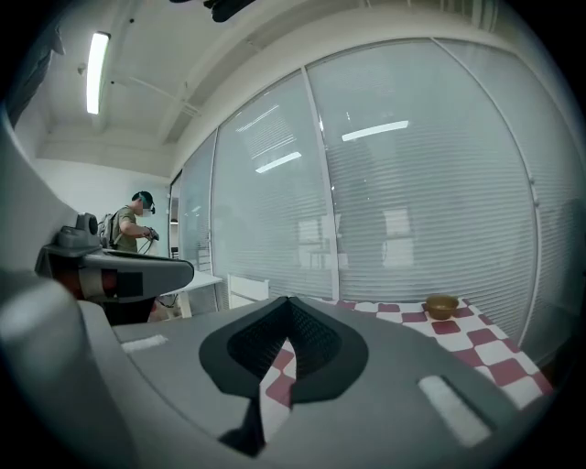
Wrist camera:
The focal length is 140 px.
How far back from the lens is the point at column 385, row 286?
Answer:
about 18.9 inches
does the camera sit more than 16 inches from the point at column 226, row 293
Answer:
yep
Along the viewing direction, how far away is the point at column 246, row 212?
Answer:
about 34.7 inches
